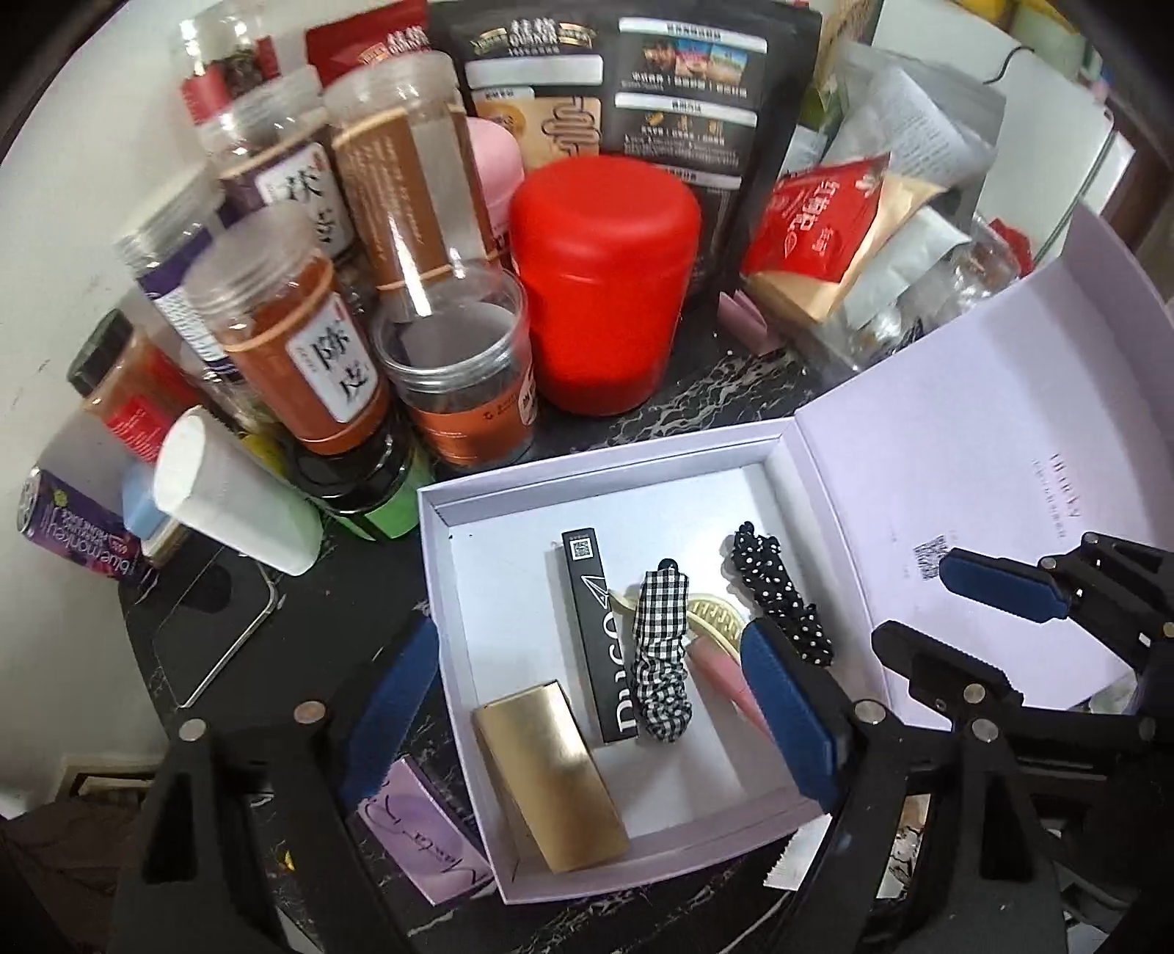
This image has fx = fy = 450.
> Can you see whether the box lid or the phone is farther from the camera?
Looks like the phone.
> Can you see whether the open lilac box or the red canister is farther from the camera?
Looks like the open lilac box.
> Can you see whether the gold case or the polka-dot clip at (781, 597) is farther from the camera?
Looks like the polka-dot clip.
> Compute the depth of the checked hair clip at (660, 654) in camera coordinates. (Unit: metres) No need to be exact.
Around 0.21 m.
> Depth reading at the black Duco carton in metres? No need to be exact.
0.23 m from the camera.
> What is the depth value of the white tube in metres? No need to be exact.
About 0.18 m from the camera.
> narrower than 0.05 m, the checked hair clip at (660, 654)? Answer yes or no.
yes
